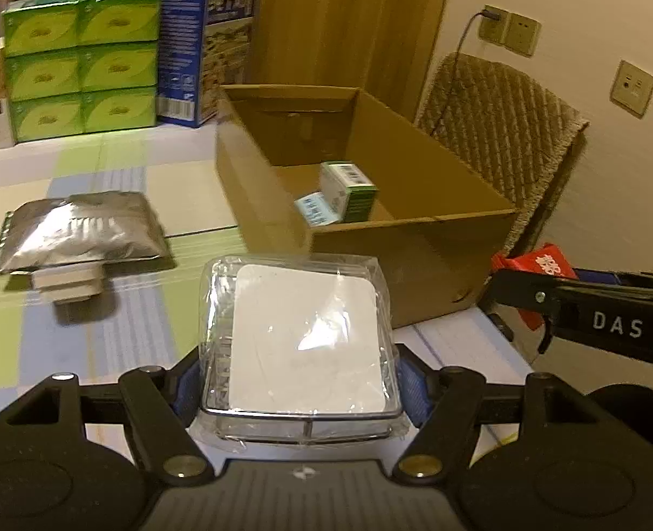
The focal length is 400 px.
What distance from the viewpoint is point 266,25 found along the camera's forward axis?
0.698m

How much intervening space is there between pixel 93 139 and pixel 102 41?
0.161 m

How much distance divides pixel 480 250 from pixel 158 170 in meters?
0.420

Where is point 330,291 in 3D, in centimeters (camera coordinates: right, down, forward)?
(0.1, 0.9, 13.7)

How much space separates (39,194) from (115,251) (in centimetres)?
20.8

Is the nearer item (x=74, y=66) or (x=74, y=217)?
(x=74, y=217)

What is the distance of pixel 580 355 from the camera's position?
29.15 inches

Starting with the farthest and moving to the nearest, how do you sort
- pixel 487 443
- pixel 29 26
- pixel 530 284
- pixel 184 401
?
pixel 29 26 → pixel 487 443 → pixel 530 284 → pixel 184 401

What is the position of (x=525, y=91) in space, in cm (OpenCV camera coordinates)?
(40.9, -34.8, 69.1)

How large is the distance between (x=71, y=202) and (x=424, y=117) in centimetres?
82.6

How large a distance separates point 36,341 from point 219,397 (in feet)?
0.886

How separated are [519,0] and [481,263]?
712 millimetres

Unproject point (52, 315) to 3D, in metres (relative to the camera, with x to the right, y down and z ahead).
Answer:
(-0.245, 0.047, 0.299)

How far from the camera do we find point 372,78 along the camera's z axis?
2.975ft

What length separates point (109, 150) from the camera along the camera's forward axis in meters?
0.529

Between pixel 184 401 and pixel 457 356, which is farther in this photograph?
pixel 457 356

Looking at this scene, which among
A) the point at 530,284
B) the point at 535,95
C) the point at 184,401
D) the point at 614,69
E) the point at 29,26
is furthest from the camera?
the point at 535,95

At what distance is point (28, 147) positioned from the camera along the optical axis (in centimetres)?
49.9

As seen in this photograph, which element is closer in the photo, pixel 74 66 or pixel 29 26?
pixel 29 26

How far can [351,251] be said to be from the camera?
27.4cm

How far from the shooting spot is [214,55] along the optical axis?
0.591m

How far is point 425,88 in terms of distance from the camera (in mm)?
986

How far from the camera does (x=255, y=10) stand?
66.7 cm
